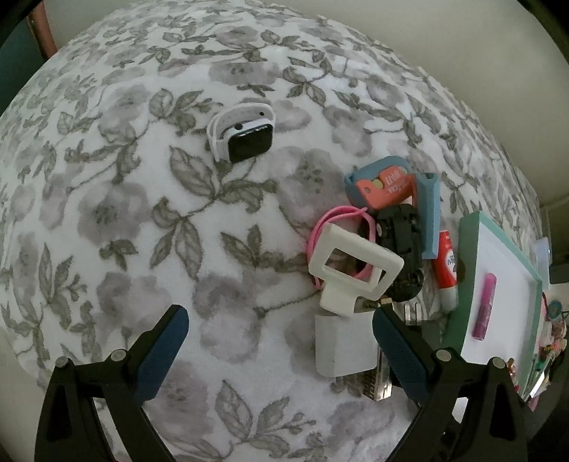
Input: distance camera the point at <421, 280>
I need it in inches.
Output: 6.0 in
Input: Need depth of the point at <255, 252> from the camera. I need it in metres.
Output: 0.157 m
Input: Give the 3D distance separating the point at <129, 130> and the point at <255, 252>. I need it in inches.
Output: 6.6 in
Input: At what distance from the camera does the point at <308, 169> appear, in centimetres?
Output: 18.1 cm
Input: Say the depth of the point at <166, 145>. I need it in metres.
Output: 0.165 m
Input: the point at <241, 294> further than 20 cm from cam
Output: no
